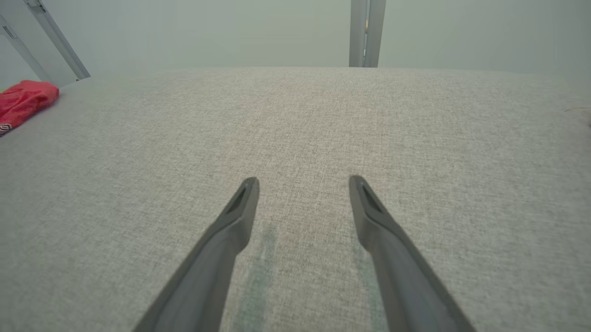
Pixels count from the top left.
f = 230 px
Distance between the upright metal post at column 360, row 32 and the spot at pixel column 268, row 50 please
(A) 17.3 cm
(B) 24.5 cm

B

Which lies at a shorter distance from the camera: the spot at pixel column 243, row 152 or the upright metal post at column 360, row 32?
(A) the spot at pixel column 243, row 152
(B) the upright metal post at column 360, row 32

A

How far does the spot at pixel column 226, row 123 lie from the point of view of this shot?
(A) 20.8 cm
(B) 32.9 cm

A

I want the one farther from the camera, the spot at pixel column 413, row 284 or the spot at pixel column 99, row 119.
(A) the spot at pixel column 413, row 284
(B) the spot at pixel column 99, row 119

B

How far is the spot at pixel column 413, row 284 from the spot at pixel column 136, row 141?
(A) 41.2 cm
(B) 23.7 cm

B

